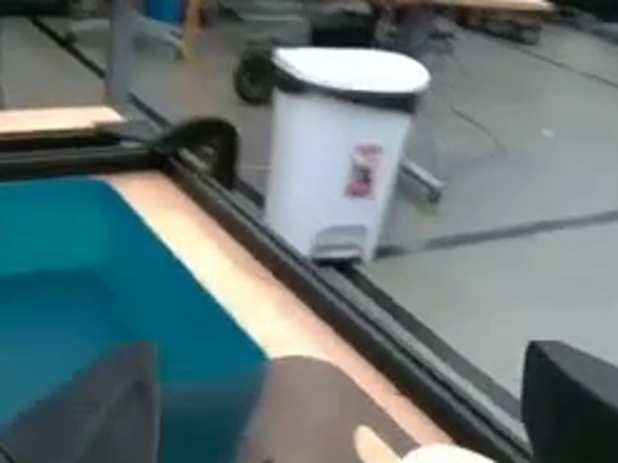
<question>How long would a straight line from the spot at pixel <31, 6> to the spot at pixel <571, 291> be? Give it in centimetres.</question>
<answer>292.7cm</answer>
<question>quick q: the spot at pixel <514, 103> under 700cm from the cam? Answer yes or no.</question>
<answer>yes</answer>
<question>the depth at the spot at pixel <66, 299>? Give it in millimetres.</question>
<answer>557mm</answer>
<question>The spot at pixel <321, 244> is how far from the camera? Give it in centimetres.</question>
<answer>244.7cm</answer>
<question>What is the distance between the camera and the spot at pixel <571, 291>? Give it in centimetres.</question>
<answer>262.9cm</answer>
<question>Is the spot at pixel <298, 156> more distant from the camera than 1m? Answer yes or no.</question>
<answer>yes</answer>
